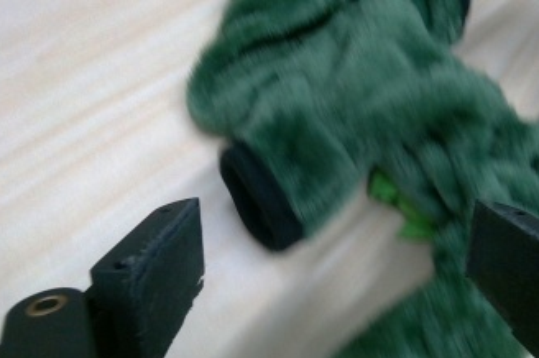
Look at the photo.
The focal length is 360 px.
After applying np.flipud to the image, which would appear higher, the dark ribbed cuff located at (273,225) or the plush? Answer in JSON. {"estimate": "the dark ribbed cuff"}
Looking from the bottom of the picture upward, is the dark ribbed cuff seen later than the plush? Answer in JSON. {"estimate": "no"}
